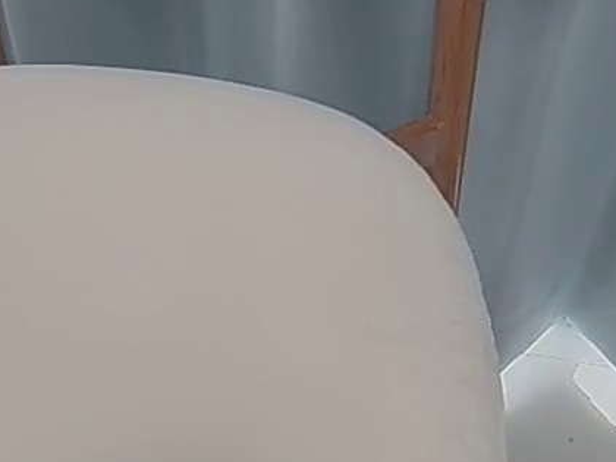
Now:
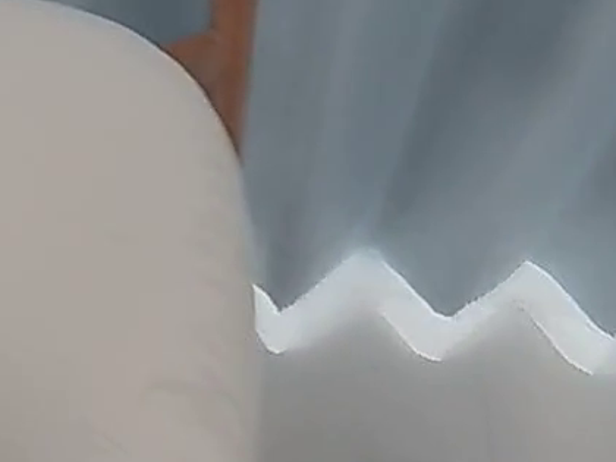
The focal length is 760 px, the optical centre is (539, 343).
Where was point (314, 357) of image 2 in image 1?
[514, 427]
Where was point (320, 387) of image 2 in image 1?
[517, 456]
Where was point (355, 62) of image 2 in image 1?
[562, 141]
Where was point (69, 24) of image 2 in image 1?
[299, 115]
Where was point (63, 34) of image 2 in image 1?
[296, 124]
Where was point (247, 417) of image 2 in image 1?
out of view
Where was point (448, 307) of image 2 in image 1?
out of view
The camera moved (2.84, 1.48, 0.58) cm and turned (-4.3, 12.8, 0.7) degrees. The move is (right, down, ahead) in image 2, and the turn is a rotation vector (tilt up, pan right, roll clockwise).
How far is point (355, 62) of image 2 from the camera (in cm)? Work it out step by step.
In image 1: (562, 141)
Lens distortion: too large to triangulate
Depth ~ 56.5 cm
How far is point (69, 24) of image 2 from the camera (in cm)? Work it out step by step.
In image 1: (299, 115)
Lens distortion: too large to triangulate
Depth ~ 32.2 cm
